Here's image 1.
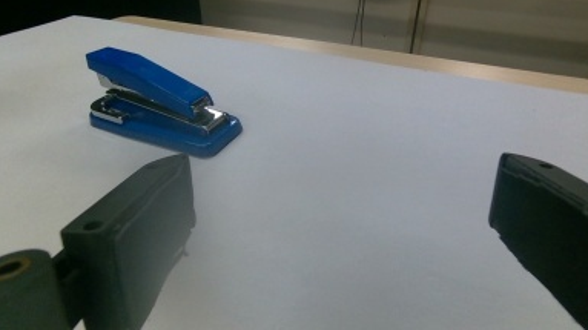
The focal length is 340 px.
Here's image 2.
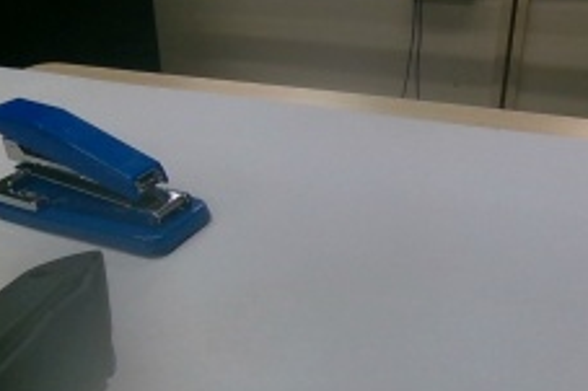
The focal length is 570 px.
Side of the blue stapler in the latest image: left.
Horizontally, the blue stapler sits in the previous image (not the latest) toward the left.
